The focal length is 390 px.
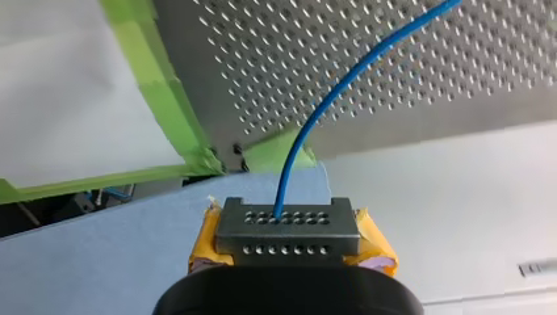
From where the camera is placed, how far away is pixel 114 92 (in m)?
0.408

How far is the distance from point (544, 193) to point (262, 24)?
29.84 inches

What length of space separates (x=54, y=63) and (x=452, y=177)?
0.698 m

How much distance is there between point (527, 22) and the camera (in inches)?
13.95

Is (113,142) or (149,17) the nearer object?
(149,17)

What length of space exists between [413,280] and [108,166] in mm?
624

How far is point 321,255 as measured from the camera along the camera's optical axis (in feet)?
0.370

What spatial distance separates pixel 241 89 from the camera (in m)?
0.406

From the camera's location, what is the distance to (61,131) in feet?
1.499

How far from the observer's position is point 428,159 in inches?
30.04

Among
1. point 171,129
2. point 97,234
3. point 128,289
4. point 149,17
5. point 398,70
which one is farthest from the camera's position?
point 128,289

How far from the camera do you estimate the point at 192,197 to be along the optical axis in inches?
20.29

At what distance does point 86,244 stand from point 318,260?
50.2 cm

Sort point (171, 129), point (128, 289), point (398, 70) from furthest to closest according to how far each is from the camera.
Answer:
point (128, 289) > point (171, 129) > point (398, 70)

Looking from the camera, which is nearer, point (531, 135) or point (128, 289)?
point (128, 289)

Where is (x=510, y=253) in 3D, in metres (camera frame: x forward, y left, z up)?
(0.803, -0.465, -0.173)

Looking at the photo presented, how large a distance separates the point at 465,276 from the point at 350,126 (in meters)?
0.526

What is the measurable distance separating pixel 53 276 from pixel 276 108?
0.400 metres

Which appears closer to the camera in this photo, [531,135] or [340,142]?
[340,142]

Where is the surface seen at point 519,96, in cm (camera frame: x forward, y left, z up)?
(41.9, -25.3, 7.6)

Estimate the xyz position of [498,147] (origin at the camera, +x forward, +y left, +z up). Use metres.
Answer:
(0.767, -0.421, 0.040)

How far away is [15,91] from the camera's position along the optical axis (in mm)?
419

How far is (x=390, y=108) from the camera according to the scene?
0.432 m
